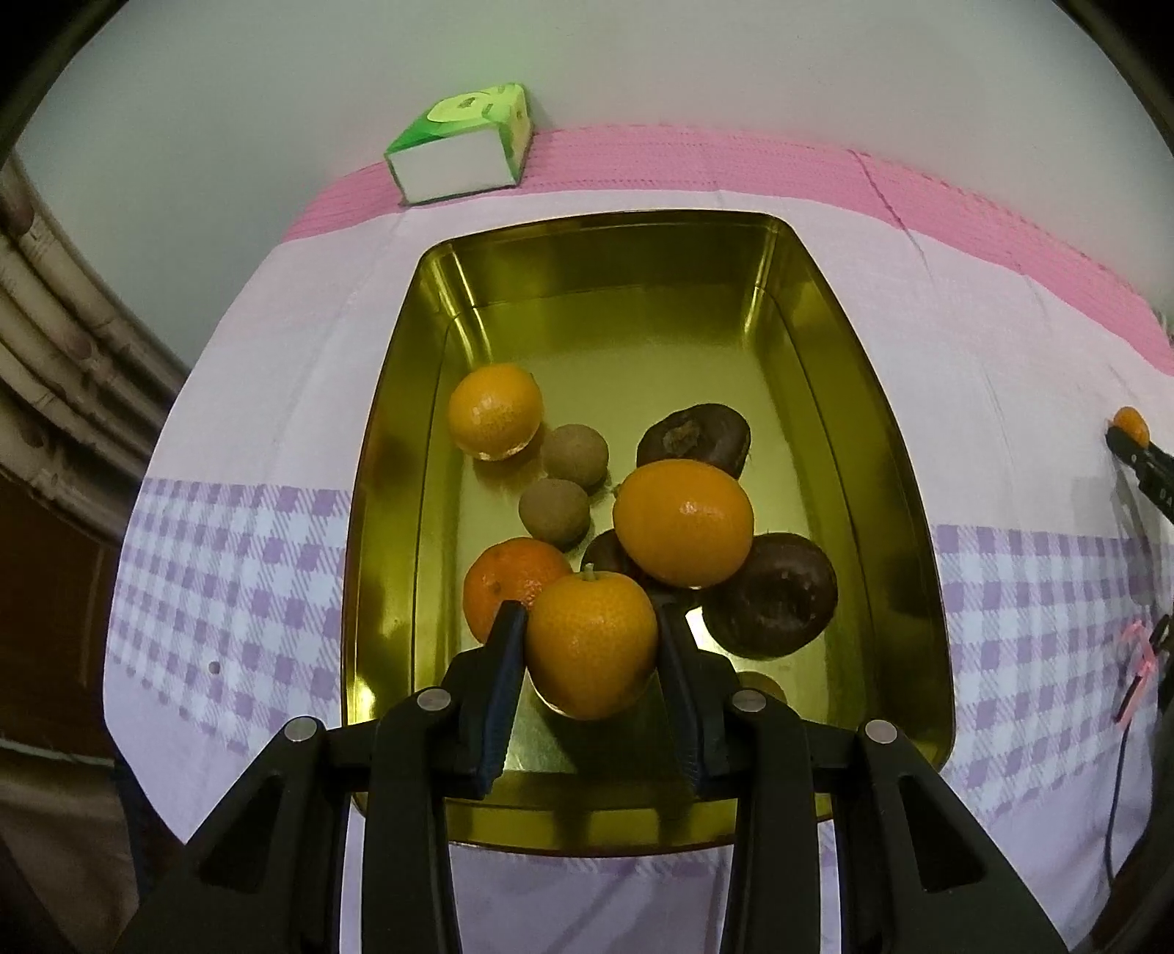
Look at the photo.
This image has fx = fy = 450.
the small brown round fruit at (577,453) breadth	2.4cm
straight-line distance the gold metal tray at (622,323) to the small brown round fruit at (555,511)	10.6cm
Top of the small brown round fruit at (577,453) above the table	2.0cm
